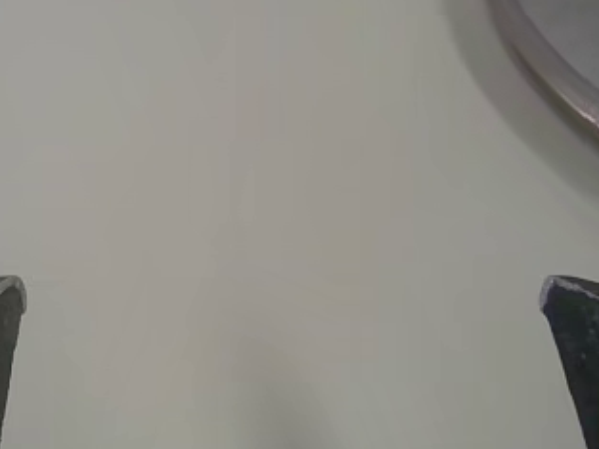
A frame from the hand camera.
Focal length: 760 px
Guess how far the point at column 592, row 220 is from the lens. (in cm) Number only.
22
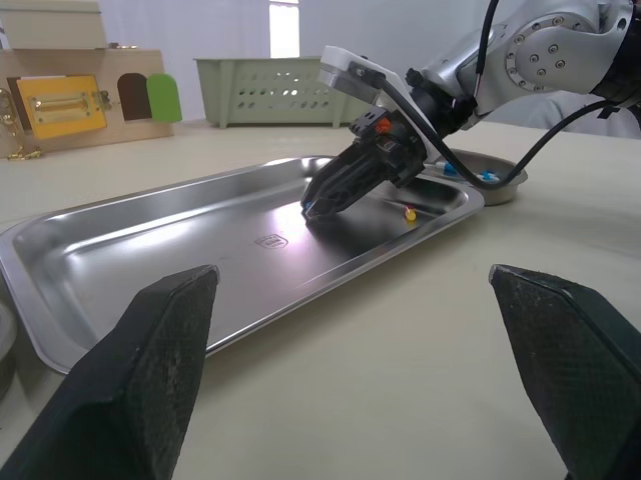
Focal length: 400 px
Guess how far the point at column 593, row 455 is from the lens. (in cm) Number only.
7
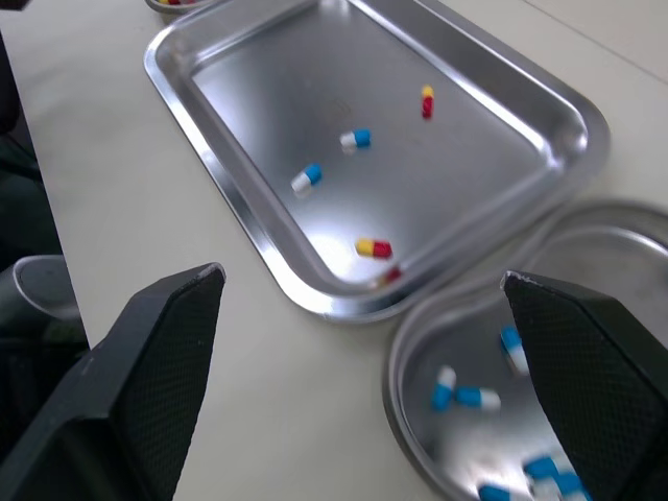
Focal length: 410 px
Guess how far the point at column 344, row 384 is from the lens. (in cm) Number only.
20
